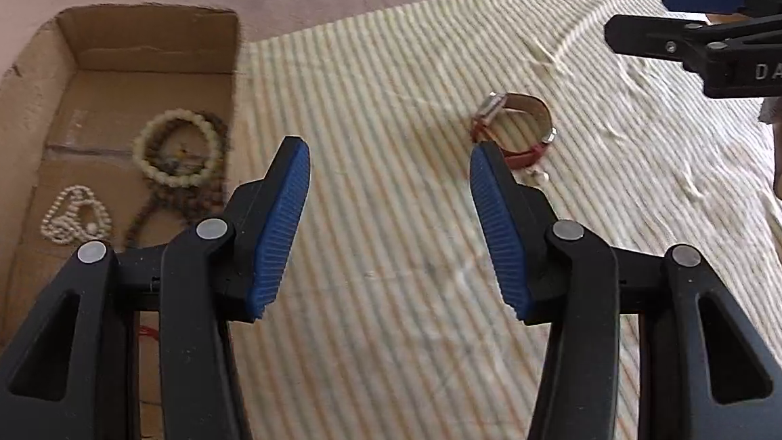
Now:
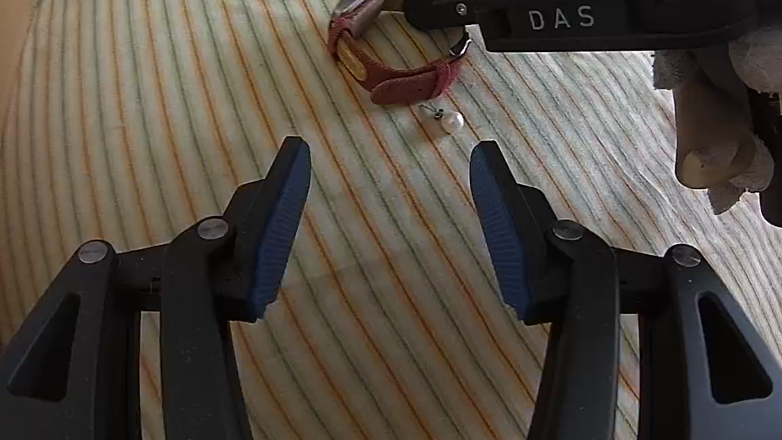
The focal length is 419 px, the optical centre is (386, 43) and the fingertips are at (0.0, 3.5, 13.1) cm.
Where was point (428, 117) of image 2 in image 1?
[527, 175]
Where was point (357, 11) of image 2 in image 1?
[489, 113]
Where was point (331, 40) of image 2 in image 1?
[473, 130]
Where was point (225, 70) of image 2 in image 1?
[409, 144]
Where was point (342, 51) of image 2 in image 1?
[480, 137]
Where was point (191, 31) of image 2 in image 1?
[381, 115]
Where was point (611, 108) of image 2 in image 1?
[639, 173]
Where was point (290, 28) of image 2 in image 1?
[444, 118]
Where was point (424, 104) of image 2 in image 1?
[526, 168]
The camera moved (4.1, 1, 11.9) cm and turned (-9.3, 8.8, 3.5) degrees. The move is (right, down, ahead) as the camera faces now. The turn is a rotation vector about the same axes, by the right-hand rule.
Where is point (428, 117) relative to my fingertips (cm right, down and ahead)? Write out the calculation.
Same point in image 1: (527, 175)
Lens distortion: too large to triangulate
Depth ≈ 16.8 cm
Right of the camera = (x - centre x) * depth / focal length = (428 - 386) * 16.8 / 419 = 1.7 cm
Down from the camera = (y - centre y) * depth / focal length = (117 - 43) * 16.8 / 419 = 3.0 cm
From the fingertips = (right, down, depth) - fingertips = (1.7, 3.0, 16.8) - (0.0, 3.5, 13.1) = (1.7, -0.5, 3.7) cm
Between the fingers? no
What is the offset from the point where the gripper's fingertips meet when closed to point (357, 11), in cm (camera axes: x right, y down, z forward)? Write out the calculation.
Same point in image 1: (489, 113)
Lens distortion: too large to triangulate
Depth ≈ 17.4 cm
Right of the camera = (x - centre x) * depth / focal length = (357 - 386) * 17.4 / 419 = -1.2 cm
Down from the camera = (y - centre y) * depth / focal length = (11 - 43) * 17.4 / 419 = -1.3 cm
From the fingertips = (right, down, depth) - fingertips = (-1.2, -1.3, 17.4) - (0.0, 3.5, 13.1) = (-1.2, -4.8, 4.3) cm
Between the fingers? no
